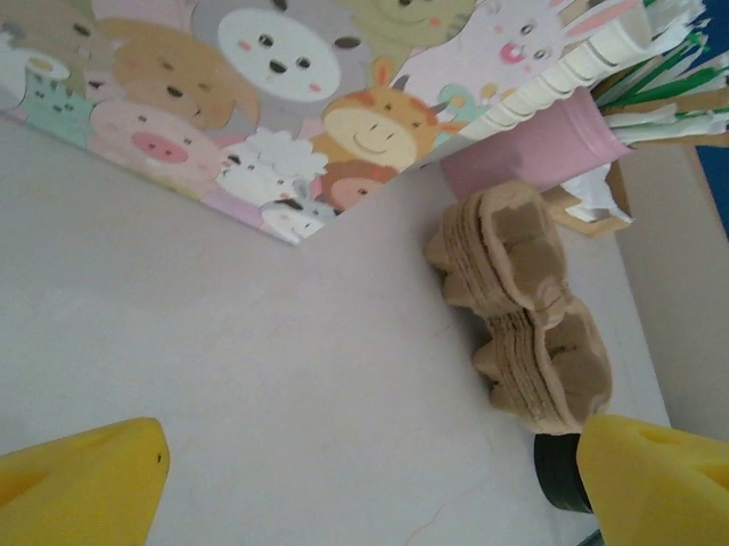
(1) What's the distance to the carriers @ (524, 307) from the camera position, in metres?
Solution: 0.346 metres
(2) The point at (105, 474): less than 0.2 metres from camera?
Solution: yep
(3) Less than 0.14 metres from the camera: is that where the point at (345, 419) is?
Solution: nope
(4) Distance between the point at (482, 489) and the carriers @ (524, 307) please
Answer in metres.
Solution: 0.162 metres
